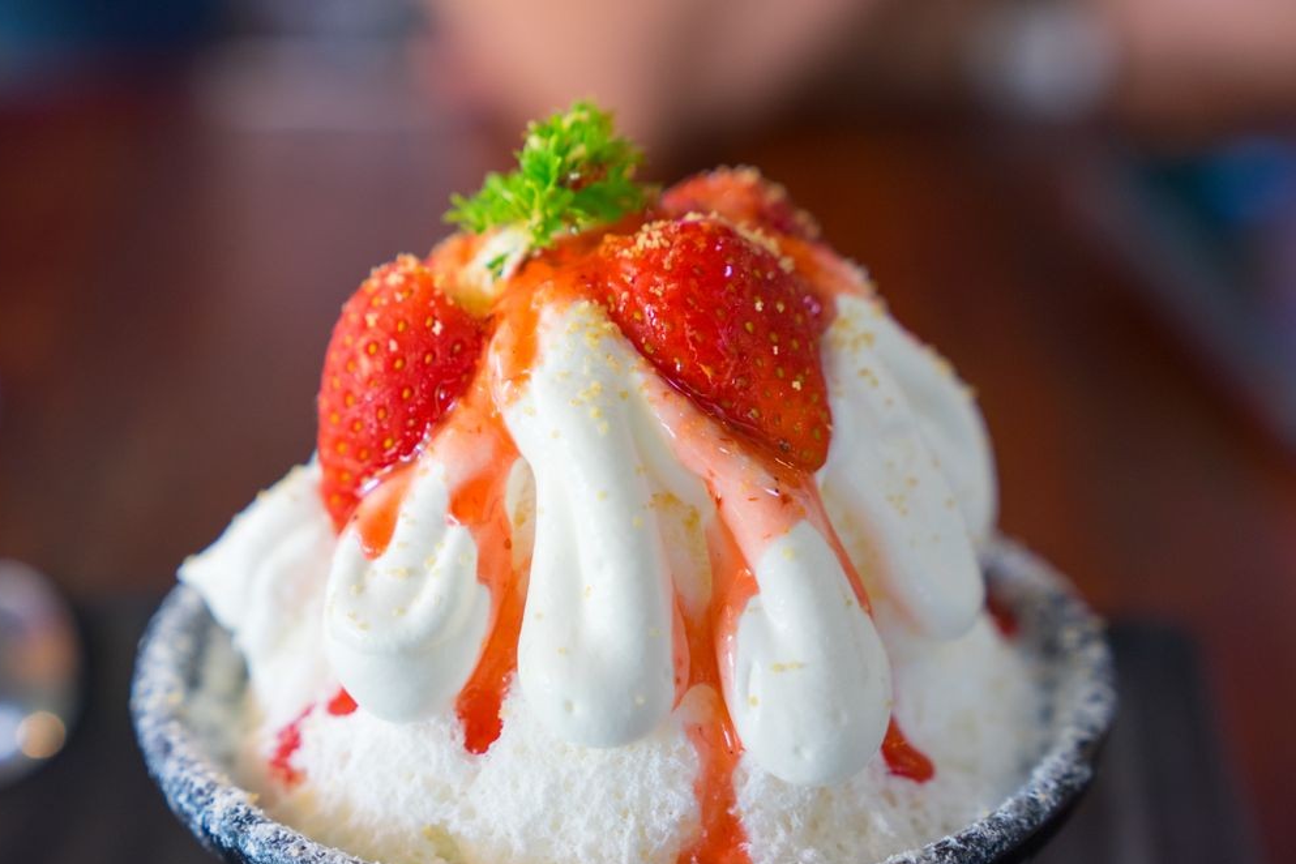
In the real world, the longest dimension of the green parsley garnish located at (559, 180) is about 2.7 centimeters.
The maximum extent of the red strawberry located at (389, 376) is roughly 3.5 centimeters.
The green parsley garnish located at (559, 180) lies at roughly 34.3 centimeters from the camera.
